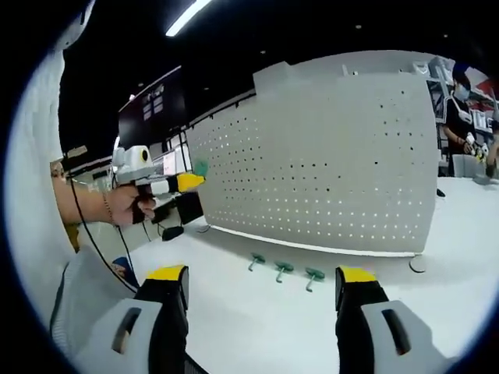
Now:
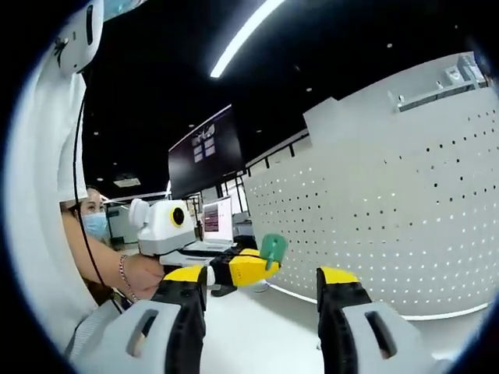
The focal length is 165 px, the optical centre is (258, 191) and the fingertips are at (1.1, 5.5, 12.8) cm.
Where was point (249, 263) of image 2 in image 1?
[188, 175]
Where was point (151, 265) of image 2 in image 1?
[129, 189]
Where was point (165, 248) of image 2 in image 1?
[138, 175]
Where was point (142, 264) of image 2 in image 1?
[122, 191]
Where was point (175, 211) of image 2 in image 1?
[143, 152]
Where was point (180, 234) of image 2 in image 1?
[146, 167]
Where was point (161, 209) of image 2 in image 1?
[134, 150]
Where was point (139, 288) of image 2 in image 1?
[121, 210]
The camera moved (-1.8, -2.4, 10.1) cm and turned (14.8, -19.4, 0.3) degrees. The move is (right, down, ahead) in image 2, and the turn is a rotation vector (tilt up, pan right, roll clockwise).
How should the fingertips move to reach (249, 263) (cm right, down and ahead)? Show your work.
Match in image 1: (188, 175)
Lens distortion: too large to triangulate
Estimated depth: about 14.7 cm
Right of the camera: about -0.9 cm
Down from the camera: about 6.9 cm
From the fingertips = (right, down, depth) - fingertips = (-0.9, 6.9, 14.7) - (1.1, 5.5, 12.8) = (-2.0, 1.4, 1.9) cm
Between the fingers? no
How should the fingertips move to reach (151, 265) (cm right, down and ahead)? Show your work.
Match in image 1: (129, 189)
Lens distortion: too large to triangulate
Estimated depth: about 15.4 cm
Right of the camera: about -13.0 cm
Down from the camera: about 9.0 cm
From the fingertips = (right, down, depth) - fingertips = (-13.0, 9.0, 15.4) - (1.1, 5.5, 12.8) = (-14.1, 3.5, 2.6) cm
Between the fingers? no
